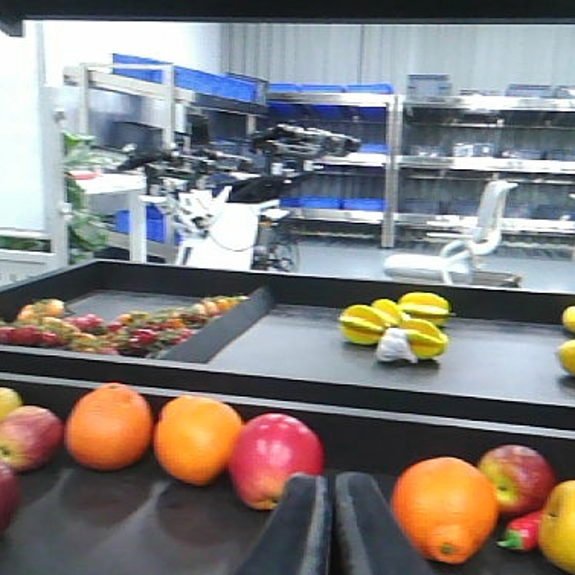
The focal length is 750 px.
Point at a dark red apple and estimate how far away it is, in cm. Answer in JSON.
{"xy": [520, 473], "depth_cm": 74.1}
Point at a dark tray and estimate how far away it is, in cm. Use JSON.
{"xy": [279, 346], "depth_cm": 136.0}
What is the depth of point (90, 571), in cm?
65.4
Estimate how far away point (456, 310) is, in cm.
162.5
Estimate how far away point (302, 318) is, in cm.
158.4
